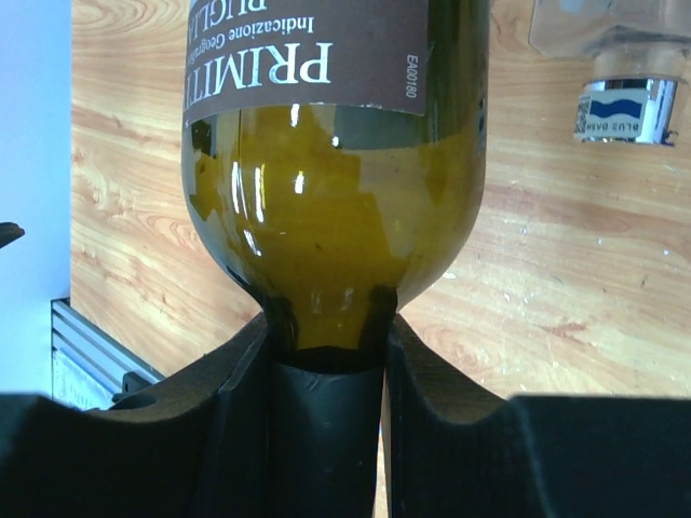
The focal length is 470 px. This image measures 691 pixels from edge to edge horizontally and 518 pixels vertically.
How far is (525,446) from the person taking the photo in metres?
0.036

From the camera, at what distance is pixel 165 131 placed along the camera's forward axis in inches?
17.91

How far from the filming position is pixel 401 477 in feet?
0.289

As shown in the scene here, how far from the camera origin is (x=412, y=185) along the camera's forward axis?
0.306 ft

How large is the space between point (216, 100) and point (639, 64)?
14.2 centimetres

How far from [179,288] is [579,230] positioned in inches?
14.70

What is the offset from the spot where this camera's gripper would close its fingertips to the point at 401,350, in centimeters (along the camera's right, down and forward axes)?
(1.7, 0.2, -4.6)

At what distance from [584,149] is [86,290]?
590 millimetres

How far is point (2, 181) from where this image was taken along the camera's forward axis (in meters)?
0.562

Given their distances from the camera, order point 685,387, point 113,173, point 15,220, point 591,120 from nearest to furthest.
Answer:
point 591,120, point 685,387, point 113,173, point 15,220

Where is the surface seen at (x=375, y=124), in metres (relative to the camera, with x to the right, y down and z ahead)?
(0.006, -0.026, 0.089)

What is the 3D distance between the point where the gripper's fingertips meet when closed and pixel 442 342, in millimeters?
171

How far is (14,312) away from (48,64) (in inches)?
12.95

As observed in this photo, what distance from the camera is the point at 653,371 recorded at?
0.232 metres

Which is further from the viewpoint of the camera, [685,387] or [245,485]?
[685,387]

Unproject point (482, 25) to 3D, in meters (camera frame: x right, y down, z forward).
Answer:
(0.031, -0.053, 0.104)

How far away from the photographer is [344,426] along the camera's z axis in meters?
0.105

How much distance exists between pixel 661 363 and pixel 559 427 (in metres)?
0.247

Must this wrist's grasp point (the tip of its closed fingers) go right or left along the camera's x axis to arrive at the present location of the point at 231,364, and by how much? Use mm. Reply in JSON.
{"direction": "left", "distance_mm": 19}

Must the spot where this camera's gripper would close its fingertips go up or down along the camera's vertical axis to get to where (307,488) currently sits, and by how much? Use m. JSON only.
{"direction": "down", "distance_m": 0.034}

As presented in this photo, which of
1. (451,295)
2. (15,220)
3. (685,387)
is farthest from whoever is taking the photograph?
(15,220)

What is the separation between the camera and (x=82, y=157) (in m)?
0.561

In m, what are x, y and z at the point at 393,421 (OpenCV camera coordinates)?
(0.011, 0.035, 0.101)

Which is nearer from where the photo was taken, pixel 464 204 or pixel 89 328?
pixel 464 204

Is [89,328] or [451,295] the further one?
[89,328]

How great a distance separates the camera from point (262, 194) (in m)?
0.093

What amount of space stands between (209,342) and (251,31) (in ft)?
1.318
